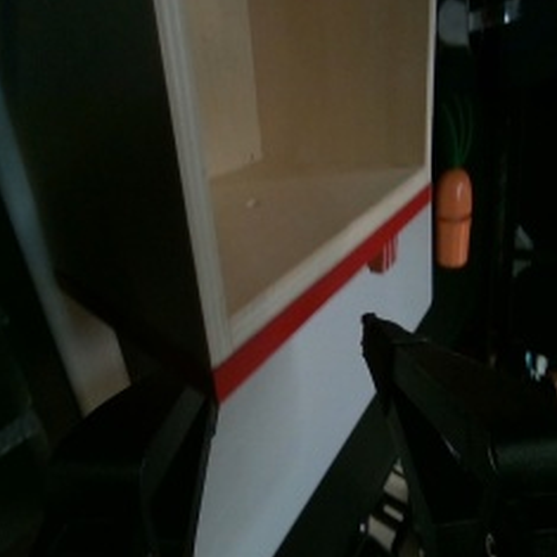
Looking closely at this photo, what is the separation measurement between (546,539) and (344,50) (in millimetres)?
130

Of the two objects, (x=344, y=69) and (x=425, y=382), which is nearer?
(x=425, y=382)

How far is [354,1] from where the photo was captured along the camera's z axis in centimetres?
13.8

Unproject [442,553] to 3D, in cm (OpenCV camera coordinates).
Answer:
(4.3, 5.5, 9.8)

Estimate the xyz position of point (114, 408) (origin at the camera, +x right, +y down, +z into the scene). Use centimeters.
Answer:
(-3.9, 2.4, 8.7)

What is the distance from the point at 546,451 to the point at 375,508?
13.34 inches

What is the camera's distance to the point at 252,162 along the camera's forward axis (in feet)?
0.601

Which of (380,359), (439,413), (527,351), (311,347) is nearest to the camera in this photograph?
(439,413)

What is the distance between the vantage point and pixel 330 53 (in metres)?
0.149

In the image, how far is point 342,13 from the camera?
14.2 centimetres

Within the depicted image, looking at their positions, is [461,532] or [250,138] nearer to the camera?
[461,532]

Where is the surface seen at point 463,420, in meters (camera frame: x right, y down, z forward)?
(0.040, 0.023, 0.081)

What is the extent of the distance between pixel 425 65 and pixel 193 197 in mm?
102

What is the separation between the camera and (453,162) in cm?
36.3

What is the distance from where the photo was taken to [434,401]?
0.093 m

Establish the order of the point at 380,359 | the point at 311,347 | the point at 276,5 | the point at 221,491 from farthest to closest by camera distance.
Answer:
the point at 311,347 → the point at 221,491 → the point at 276,5 → the point at 380,359

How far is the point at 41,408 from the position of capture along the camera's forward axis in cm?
12.4

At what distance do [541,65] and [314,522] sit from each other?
464 mm

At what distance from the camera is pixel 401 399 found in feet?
0.400

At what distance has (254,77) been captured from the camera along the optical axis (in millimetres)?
177
